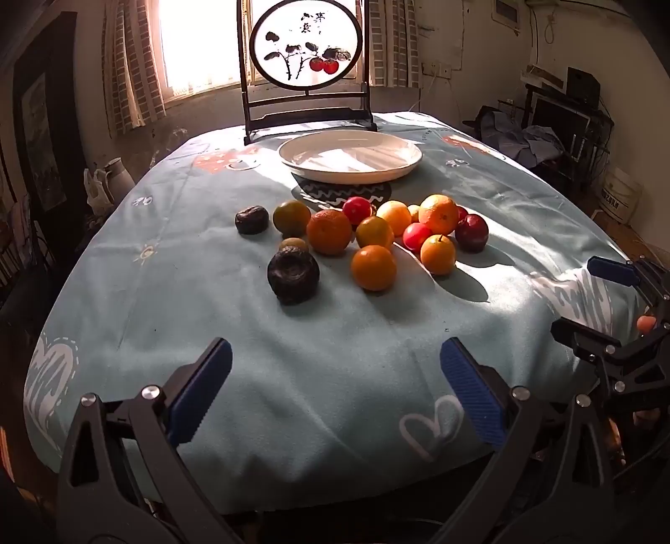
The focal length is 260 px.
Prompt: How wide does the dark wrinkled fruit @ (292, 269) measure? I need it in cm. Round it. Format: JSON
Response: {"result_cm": 4}

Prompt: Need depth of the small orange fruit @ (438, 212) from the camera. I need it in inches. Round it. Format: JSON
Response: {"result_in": 10}

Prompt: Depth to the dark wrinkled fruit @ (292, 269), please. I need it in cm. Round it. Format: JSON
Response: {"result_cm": 21}

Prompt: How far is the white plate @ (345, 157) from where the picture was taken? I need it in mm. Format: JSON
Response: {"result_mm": 457}

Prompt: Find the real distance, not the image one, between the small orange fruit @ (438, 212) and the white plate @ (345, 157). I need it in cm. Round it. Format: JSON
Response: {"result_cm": 27}

